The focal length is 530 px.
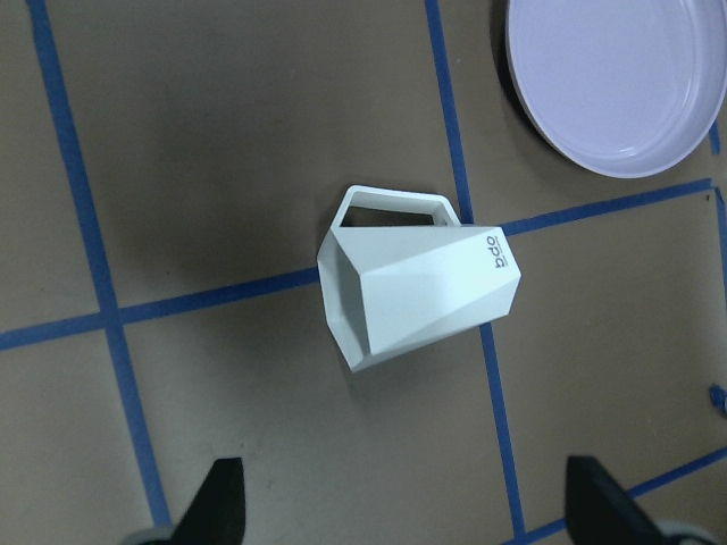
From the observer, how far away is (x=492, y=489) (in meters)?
0.394

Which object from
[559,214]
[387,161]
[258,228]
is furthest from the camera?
[559,214]

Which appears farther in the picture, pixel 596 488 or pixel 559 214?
pixel 559 214

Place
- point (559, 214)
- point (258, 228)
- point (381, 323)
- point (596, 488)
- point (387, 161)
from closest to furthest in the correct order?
point (596, 488)
point (381, 323)
point (258, 228)
point (387, 161)
point (559, 214)

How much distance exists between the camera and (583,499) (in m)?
0.134

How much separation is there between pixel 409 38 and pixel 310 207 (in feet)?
0.430

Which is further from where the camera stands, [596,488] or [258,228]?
[258,228]

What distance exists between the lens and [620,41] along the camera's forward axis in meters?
0.395

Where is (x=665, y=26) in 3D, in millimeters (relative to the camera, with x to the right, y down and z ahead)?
(230, -191, 406)

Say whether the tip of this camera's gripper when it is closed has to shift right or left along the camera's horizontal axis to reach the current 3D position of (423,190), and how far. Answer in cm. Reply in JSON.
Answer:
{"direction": "right", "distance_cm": 2.6}

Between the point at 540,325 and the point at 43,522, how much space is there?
1.139 ft

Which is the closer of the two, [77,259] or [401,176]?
[77,259]

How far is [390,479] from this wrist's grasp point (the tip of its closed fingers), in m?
0.224

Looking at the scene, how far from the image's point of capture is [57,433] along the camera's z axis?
0.983 ft

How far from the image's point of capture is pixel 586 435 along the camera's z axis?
41.8cm

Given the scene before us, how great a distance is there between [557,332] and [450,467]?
0.130 m

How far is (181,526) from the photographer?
0.364 ft

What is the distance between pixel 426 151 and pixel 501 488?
256 millimetres

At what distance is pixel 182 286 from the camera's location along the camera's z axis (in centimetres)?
31.5

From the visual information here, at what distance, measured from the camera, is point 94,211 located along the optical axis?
0.298 metres

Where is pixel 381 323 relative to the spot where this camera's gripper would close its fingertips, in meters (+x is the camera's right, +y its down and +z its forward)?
(-0.005, -0.031, 0.117)

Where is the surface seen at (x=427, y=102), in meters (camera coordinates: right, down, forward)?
(0.040, -0.114, 0.355)

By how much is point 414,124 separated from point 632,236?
0.203 m

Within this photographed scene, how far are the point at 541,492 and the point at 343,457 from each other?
0.547ft

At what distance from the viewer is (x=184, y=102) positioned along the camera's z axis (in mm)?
309

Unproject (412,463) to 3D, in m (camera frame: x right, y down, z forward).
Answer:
(0.031, 0.136, 0.372)

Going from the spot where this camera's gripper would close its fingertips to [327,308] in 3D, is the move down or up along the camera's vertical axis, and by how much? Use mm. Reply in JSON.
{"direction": "up", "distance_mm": 35}
